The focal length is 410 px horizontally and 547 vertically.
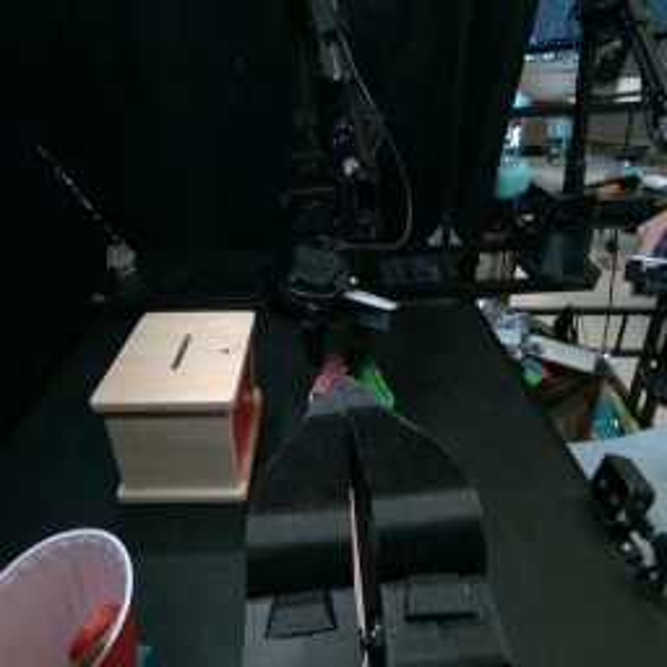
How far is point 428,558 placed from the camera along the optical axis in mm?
71
